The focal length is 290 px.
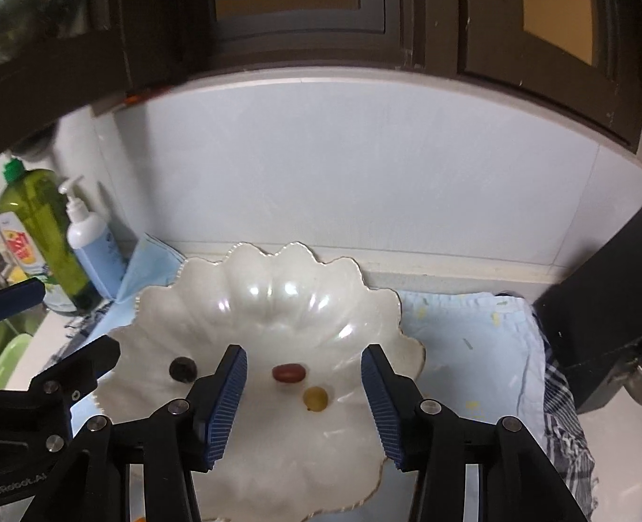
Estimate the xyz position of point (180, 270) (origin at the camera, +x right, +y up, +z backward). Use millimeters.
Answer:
(-155, -10, -295)

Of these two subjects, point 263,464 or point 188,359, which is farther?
point 188,359

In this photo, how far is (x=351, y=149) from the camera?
0.851 feet

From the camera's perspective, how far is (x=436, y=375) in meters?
0.265

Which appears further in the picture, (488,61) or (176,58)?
(176,58)

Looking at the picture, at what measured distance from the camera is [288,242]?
1.112 feet

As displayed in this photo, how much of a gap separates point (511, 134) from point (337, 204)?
199 mm

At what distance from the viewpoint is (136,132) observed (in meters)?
0.251

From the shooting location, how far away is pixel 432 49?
234 millimetres

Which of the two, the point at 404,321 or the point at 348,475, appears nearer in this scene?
the point at 348,475

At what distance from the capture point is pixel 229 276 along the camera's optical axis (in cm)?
31.8

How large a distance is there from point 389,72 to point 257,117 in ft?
0.456

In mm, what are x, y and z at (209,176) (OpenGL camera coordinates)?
(-118, 92, -288)

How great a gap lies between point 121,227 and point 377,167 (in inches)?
13.71

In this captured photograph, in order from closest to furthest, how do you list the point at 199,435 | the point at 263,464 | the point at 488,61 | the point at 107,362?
1. the point at 199,435
2. the point at 107,362
3. the point at 263,464
4. the point at 488,61

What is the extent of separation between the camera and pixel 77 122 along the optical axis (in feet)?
0.771

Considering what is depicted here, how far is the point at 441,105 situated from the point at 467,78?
87mm

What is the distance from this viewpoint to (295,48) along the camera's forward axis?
1.005 ft

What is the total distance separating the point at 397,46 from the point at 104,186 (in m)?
0.424

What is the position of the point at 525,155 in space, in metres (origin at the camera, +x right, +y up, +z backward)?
(0.212, 0.110, -0.231)

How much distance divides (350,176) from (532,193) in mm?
210

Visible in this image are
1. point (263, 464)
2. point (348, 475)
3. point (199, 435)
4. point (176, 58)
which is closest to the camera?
point (199, 435)

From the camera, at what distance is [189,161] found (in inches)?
10.87
